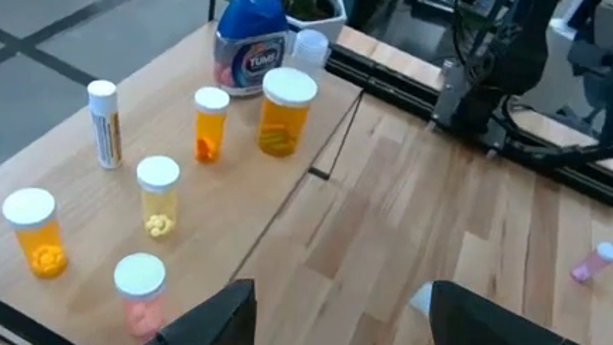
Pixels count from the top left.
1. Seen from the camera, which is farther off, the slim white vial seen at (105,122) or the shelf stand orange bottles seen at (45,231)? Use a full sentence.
Of the slim white vial seen at (105,122) and the shelf stand orange bottles seen at (45,231), the more distant from the viewpoint is the slim white vial.
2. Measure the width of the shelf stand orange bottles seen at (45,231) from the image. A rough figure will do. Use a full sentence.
To fit around the shelf stand orange bottles seen at (45,231), the fingers should spread 24 mm.
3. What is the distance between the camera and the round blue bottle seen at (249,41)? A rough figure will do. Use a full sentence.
The round blue bottle seen at (249,41) lies at roughly 411 mm from the camera.
